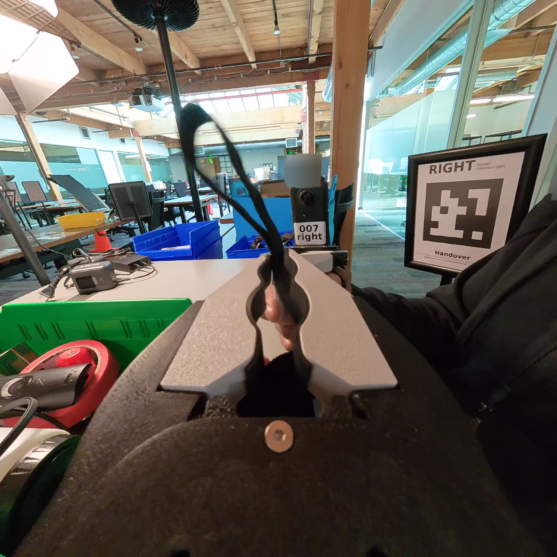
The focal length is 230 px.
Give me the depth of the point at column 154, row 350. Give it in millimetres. Roughly 75 mm.
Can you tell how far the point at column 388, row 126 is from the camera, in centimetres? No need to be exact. The point at column 388, row 126 sits about 406 cm away.
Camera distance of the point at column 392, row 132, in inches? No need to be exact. The camera is 154 in from the point at column 392, row 132.
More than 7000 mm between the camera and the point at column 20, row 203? No.
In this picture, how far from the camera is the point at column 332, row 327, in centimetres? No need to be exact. The camera is 8 cm from the point at column 332, row 327.
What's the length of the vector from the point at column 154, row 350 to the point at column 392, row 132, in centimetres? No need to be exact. That's roughly 498 cm.
